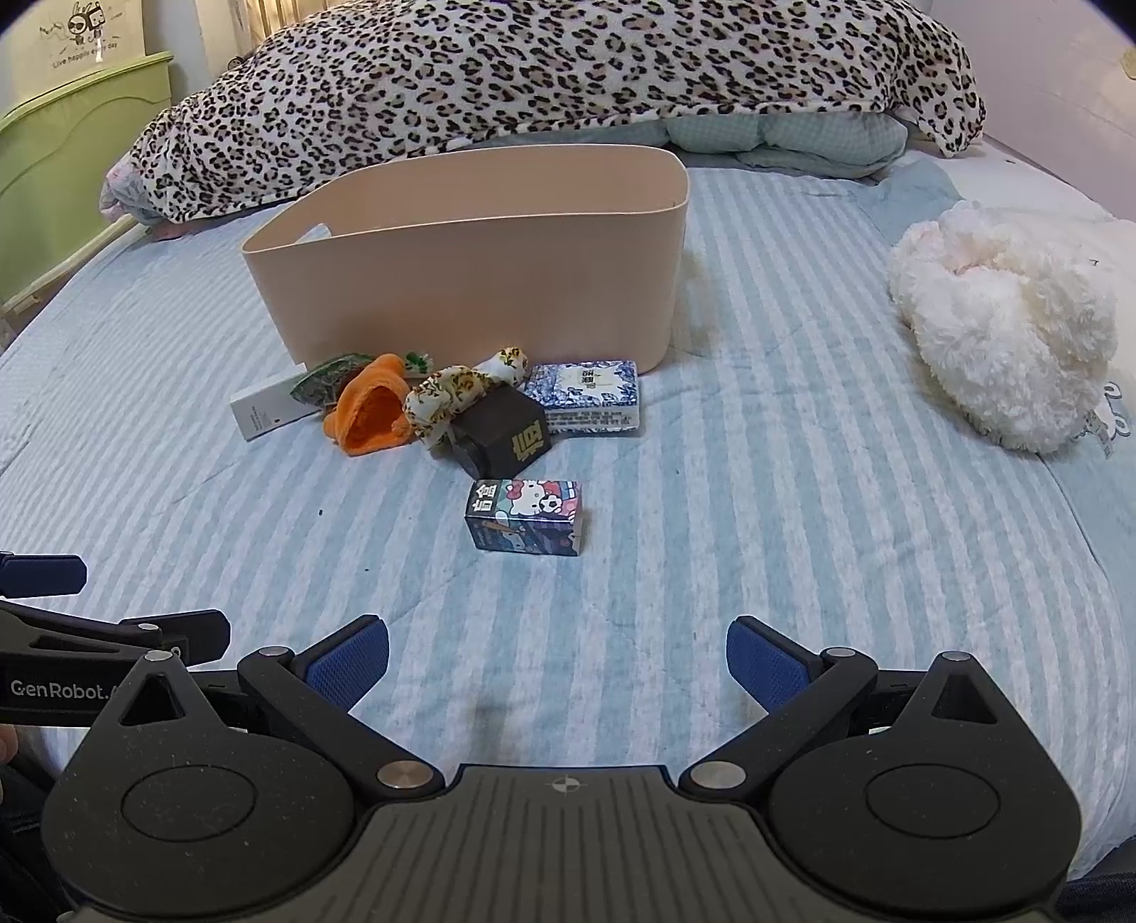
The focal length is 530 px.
<question>In the real world, how wide is the Hello Kitty box at (525, 514)? I need it in cm.</question>
<answer>3.3</answer>
<question>Measure the straight-line distance from the patterned cloth at (454, 395) to the orange plush at (373, 416). I need it in cm.</question>
<answer>6.9</answer>
<question>If you measured from the camera, would the white box at (260, 416) or the white plush toy be closer?</question>
<answer>white plush toy</answer>
<question>Compare the leopard-print blanket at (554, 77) with the orange plush: which one is closer to the camera?</question>
<answer>orange plush</answer>
